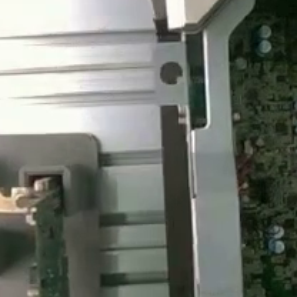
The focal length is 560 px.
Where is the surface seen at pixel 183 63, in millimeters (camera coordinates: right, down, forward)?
(14, -33, 219)

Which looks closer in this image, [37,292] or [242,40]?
[37,292]

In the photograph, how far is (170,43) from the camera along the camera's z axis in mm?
219

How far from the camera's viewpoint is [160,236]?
1.227ft

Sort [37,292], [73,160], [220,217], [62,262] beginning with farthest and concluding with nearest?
[73,160], [62,262], [37,292], [220,217]

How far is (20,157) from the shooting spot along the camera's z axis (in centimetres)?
37.5

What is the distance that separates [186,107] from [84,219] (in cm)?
17.5

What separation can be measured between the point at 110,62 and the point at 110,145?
54 millimetres

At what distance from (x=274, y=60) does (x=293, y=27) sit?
0.02 metres

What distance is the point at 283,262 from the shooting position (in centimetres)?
34.9

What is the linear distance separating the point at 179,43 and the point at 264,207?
164 millimetres

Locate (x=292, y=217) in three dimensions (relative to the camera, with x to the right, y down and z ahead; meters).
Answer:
(0.091, 0.044, 0.348)

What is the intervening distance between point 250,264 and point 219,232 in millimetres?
160

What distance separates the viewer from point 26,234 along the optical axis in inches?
14.77

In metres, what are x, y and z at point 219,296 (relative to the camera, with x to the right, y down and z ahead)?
(0.026, 0.054, 0.203)

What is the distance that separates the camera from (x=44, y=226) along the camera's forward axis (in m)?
0.30

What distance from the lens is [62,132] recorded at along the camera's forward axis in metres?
0.38

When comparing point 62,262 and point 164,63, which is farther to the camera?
point 62,262

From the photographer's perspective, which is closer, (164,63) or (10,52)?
(164,63)

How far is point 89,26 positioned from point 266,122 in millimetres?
132

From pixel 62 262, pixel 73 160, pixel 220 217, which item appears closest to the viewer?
pixel 220 217

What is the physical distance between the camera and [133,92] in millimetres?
374

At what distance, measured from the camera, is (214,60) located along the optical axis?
0.715 ft
